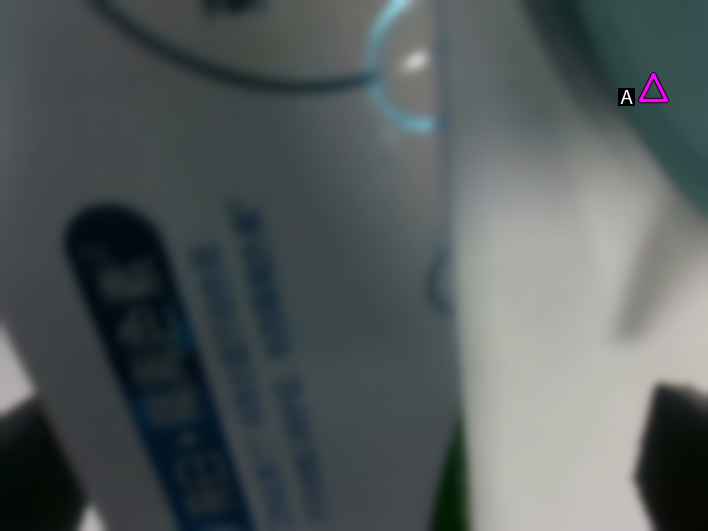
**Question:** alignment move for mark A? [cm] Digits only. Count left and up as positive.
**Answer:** (-4.8, +5.7)

